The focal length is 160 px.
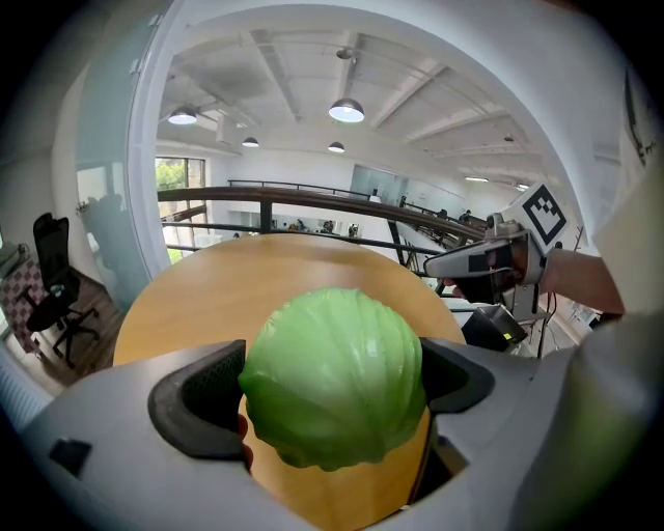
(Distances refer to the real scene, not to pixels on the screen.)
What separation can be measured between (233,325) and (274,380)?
0.28 meters

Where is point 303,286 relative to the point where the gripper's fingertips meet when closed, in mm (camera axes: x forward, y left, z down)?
(329, 87, 11)

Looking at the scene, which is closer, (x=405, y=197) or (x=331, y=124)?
(x=331, y=124)

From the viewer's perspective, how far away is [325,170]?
5.43 m

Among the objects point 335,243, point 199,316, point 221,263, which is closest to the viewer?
point 199,316

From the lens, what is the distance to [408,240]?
5513 mm

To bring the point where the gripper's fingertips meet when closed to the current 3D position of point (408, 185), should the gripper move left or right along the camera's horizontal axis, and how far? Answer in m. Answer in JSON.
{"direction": "right", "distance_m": 3.198}

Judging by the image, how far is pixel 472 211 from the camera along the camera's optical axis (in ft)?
19.73

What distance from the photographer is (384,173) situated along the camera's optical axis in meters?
5.50

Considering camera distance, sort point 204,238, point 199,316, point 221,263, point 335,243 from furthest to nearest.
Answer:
point 204,238 → point 335,243 → point 221,263 → point 199,316

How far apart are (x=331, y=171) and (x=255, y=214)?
3.45 meters

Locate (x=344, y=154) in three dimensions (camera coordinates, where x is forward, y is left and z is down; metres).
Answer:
(5.126, -0.517, -4.135)

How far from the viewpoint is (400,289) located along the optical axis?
0.49m

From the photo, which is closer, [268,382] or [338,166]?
[268,382]

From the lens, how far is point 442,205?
6.08 metres

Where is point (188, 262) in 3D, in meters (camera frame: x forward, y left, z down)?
(0.440, 0.505, -0.005)

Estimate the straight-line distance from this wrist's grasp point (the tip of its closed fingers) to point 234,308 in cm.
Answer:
32.2

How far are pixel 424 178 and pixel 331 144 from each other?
4.19m

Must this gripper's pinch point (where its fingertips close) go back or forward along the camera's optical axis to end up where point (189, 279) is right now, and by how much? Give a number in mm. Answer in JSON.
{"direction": "forward", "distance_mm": 263}

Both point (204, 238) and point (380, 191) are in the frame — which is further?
point (380, 191)

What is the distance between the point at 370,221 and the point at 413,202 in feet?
9.21

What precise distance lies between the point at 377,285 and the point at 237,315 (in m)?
0.41

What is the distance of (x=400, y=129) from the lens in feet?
13.38

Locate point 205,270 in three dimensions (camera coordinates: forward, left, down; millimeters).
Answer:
(426, 404, 19)

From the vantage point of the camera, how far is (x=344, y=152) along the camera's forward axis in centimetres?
510.8

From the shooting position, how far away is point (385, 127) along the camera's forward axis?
4.23m

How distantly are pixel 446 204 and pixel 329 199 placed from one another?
795.0cm
